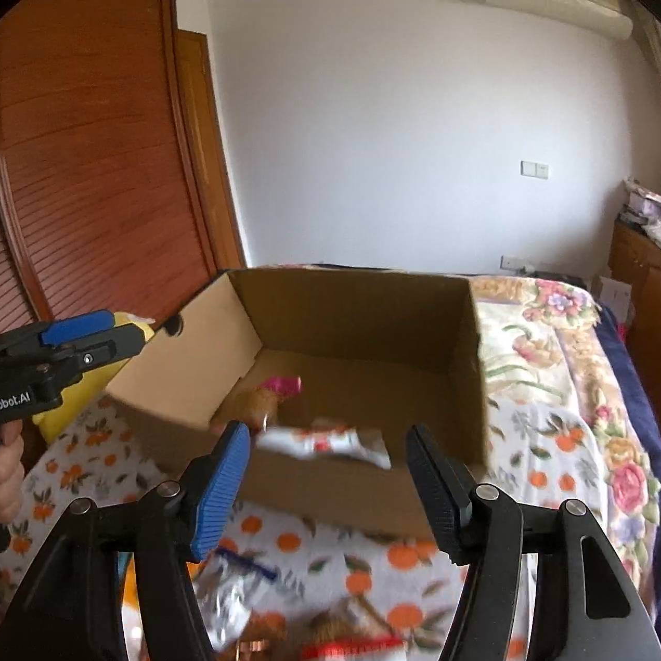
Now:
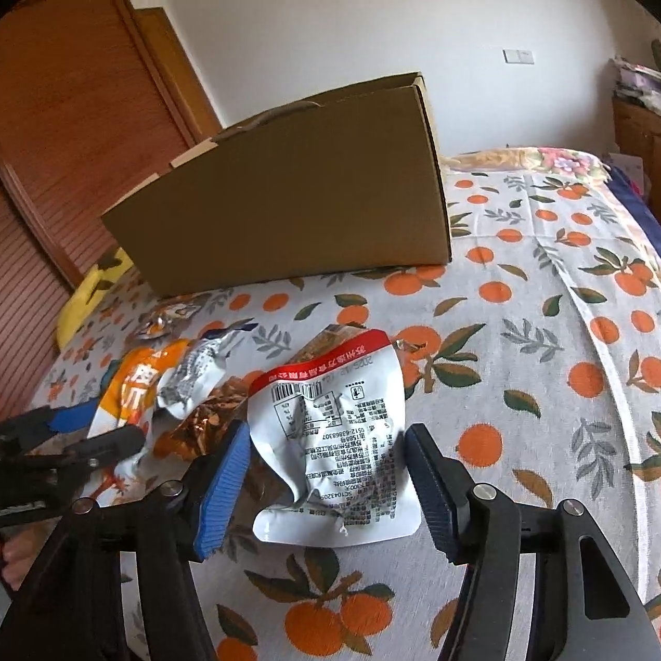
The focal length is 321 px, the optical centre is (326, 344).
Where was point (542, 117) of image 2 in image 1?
[542, 233]
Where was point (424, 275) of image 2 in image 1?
[420, 553]
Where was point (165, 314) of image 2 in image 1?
hidden
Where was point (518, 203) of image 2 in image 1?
[518, 461]
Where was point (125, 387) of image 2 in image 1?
hidden
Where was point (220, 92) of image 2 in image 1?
[236, 143]
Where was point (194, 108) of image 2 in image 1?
[207, 154]
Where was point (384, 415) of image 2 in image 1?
out of view
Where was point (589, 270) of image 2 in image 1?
hidden
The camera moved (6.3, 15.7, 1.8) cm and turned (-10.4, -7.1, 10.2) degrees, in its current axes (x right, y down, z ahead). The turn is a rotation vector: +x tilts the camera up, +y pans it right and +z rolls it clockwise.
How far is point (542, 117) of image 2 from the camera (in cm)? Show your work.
Match in image 1: (542, 233)
Lens distortion: too large to triangulate
Depth by eye ≈ 115.6 cm
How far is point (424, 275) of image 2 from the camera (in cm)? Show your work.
Match in image 1: (420, 553)
Lens distortion: too large to triangulate
Depth by eye ≈ 20.6 cm
